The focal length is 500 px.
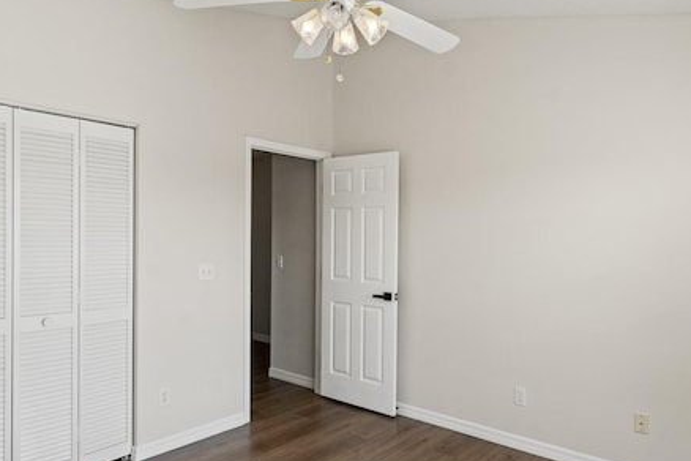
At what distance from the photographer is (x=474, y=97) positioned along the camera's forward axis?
3628mm

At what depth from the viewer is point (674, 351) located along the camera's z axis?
2704 millimetres

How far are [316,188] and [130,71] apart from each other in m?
1.89

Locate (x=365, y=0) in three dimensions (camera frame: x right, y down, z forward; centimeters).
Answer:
(10, -101, 230)

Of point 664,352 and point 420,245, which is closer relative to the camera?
point 664,352

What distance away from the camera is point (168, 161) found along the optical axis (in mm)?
3438

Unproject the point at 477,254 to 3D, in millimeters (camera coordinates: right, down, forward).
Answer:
(955, 180, 3559)

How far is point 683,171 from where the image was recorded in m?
2.71

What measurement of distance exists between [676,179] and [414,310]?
201cm

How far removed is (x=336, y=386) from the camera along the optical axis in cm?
429

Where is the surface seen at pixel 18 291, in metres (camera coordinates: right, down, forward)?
(-1.74, 0.33, 2.83)

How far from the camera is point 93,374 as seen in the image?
10.2 ft

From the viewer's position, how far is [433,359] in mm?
3789

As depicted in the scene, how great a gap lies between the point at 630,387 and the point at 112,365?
125 inches

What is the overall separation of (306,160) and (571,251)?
8.75ft

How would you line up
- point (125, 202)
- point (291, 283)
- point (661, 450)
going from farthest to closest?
point (291, 283), point (125, 202), point (661, 450)

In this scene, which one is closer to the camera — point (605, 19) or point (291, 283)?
point (605, 19)

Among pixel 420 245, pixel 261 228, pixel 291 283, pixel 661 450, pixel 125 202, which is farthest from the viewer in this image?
pixel 261 228

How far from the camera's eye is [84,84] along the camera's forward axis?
307 cm

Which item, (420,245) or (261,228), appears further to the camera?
(261,228)

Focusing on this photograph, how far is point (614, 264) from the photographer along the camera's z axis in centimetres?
294

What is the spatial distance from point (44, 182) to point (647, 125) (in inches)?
135

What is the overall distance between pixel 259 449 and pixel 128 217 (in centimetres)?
174
